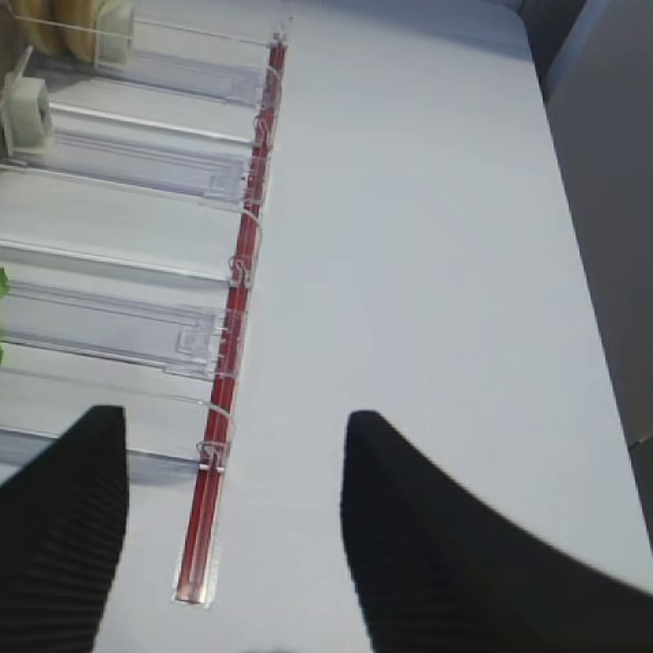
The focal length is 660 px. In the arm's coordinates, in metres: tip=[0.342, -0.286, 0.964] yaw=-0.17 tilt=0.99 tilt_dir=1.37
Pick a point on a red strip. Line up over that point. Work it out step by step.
Red strip: at (238, 272)
Where the gripper would land: (217, 616)
Error right in the picture ≈ 0.008 m
Error up in the picture ≈ 0.174 m
Picture right, in the arm's axes = (cos(yaw), sin(yaw)) = (cos(-0.17), sin(-0.17)) = (0.986, -0.169)
Picture up, in the arm's axes = (-sin(yaw), cos(yaw)) = (0.169, 0.986)
Move = error right × picture right + error up × picture up = 0.008 × (0.986, -0.169) + 0.174 × (0.169, 0.986) = (0.037, 0.170) m
Target = tip + move = (0.342, -0.286) + (0.037, 0.170) = (0.379, -0.116) m
Length of the move = √(0.037² + 0.170²) = 0.174 m
Lined up already (within 0.02 m)? 0.174 ≥ 0.02, so no
